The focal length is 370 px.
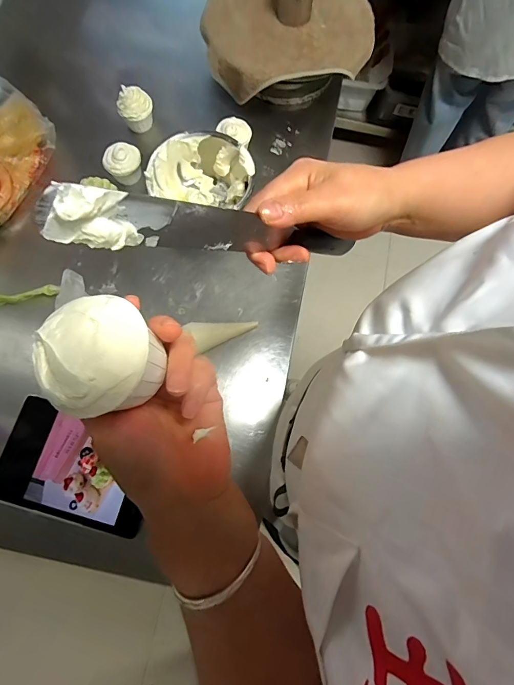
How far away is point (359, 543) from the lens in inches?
7.58

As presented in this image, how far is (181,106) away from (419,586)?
168.0cm

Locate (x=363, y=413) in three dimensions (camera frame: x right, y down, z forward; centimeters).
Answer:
(6.6, 4.4, 23.1)

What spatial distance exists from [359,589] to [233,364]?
462mm

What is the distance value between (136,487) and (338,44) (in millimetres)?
839

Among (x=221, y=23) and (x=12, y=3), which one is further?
(x=12, y=3)

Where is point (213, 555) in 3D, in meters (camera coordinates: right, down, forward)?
(-0.026, 0.129, 0.225)

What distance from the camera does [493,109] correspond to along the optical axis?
44.70 inches

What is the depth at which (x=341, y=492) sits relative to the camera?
8.53 inches

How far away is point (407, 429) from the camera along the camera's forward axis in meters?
0.207

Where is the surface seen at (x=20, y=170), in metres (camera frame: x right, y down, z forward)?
(-0.435, -0.316, 0.682)

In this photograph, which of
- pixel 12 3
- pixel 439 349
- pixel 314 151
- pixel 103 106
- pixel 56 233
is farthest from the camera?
pixel 103 106

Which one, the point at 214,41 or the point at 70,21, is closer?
the point at 214,41

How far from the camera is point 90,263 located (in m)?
0.658

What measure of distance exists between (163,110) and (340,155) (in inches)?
31.98

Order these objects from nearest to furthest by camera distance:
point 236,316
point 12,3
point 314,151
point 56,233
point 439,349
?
point 56,233 → point 439,349 → point 236,316 → point 314,151 → point 12,3

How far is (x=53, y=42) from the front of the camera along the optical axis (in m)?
1.220

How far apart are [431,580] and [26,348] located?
110.6cm

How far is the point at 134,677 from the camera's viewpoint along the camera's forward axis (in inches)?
43.67

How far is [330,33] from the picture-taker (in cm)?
70.5

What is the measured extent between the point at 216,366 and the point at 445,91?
3.645 ft

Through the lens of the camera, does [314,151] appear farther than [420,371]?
Yes

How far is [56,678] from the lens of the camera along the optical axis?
107.7 cm
